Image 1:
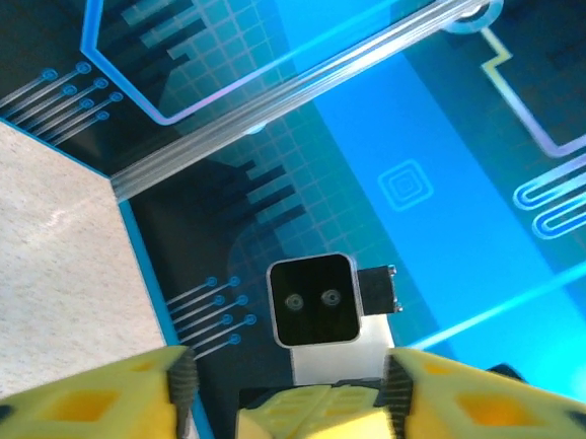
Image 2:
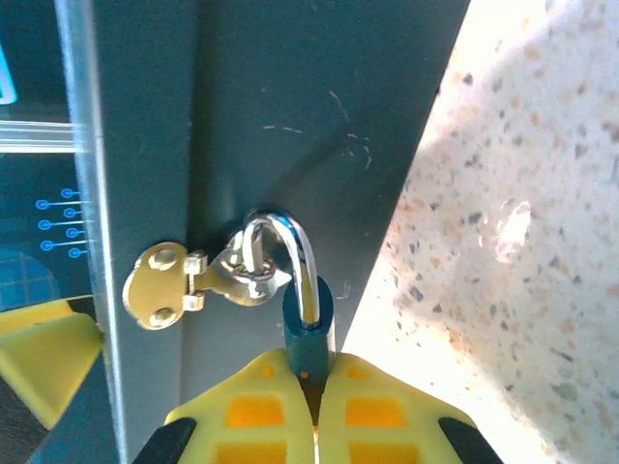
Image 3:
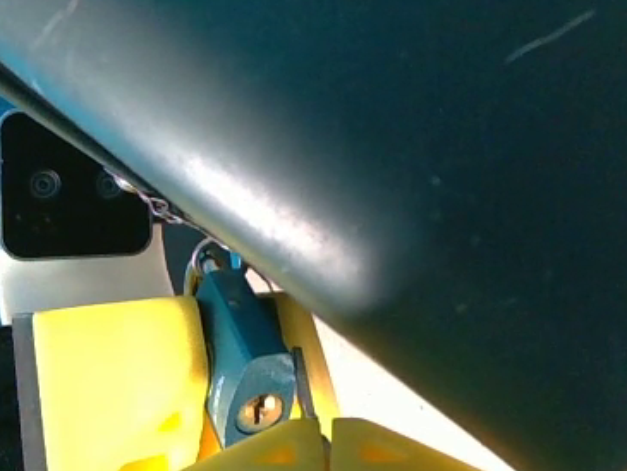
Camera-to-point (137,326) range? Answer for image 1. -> Approx. 581 millimeters.
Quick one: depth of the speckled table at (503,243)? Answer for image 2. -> Approx. 82 millimeters.
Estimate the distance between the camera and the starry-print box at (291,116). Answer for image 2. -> Approx. 77 millimeters.
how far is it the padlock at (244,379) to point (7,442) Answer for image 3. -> Approx. 90 millimeters.
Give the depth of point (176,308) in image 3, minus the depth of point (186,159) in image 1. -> -650 millimeters.
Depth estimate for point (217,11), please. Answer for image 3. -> Approx. 41 millimeters.
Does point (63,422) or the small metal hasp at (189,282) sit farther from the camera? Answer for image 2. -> Point (63,422).
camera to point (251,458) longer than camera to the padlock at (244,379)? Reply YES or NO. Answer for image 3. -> NO.
